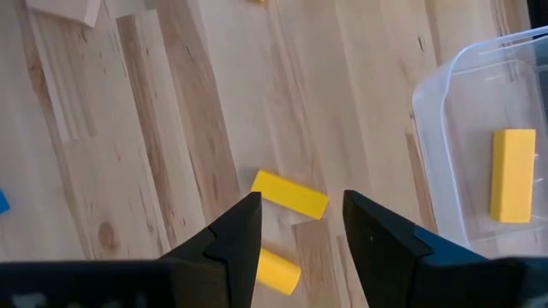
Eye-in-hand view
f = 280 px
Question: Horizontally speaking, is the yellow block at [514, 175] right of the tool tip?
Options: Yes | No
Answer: Yes

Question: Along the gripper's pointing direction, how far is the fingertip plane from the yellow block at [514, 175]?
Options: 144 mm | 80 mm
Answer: 144 mm

